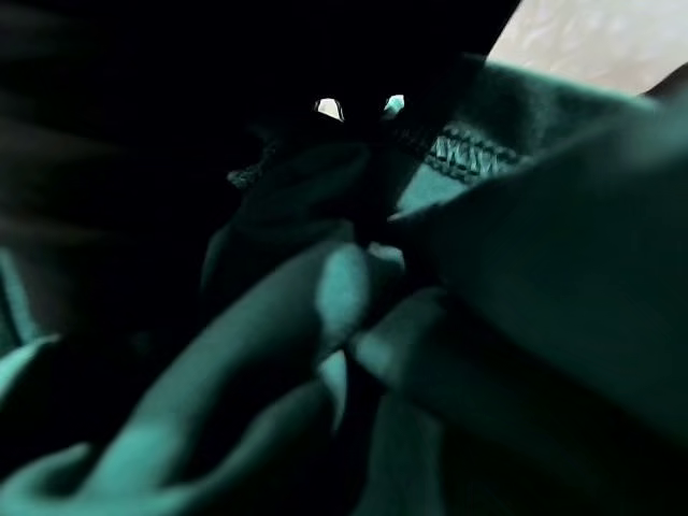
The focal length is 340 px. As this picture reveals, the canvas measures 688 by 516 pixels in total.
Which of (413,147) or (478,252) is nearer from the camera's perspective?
(478,252)

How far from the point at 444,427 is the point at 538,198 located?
3.8 centimetres

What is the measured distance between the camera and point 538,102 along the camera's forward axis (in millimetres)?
73

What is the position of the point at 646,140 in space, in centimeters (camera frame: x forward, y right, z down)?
(3.5, 3.3, -1.4)

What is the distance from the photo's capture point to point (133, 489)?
1.64 inches

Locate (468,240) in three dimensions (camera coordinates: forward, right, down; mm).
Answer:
(48, 20, -5)

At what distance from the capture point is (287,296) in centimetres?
4.7

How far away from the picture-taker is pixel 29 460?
0.05 metres

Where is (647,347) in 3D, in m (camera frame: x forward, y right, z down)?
(0.033, 0.031, 0.007)

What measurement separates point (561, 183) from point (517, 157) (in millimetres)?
41

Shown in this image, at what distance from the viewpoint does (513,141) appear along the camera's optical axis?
7.5cm

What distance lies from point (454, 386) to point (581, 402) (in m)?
0.01

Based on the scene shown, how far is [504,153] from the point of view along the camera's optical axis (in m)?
0.08

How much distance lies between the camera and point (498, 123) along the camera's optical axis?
78mm

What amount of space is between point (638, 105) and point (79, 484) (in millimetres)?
98

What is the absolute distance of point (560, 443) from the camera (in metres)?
0.04

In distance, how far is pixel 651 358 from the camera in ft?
0.11

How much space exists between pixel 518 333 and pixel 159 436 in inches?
1.79

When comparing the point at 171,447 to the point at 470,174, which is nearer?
the point at 171,447

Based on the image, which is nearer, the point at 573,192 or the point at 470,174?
the point at 573,192

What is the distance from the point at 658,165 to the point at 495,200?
0.054 ft
